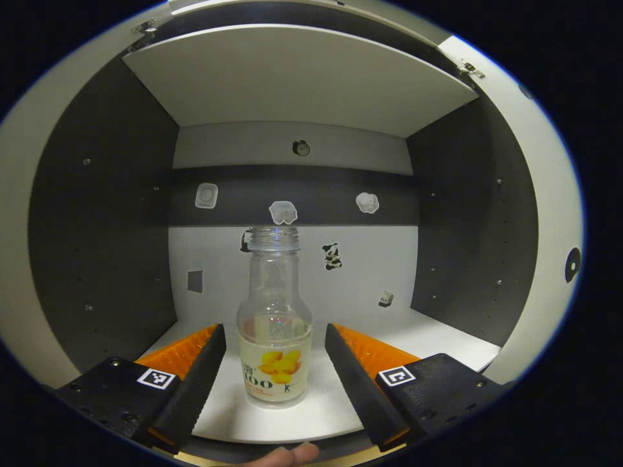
how far away is the spot at column 122, row 147 from the camera in this shot
Tell me briefly.
The camera is 0.142 m from the spot at column 122, row 147.

how far away is the spot at column 322, row 294 from the camera in this shot
Tell me briefly.
The camera is 0.351 m from the spot at column 322, row 294.

how far away is the spot at column 137, row 368 from the camera in this shot
Tell me briefly.
The camera is 0.051 m from the spot at column 137, row 368.

how far away is the spot at column 234, row 117 from the camera in this shot
Tell me briefly.
The camera is 0.313 m from the spot at column 234, row 117.

how far away is the spot at column 355, row 150 from the camera in this shot
Tell me briefly.
The camera is 0.380 m from the spot at column 355, row 150.

how far away is the yellow fruit label at pixel column 278, row 367 from the camera in this shot
Tell me briefly.
The camera is 0.127 m from the yellow fruit label at pixel column 278, row 367.

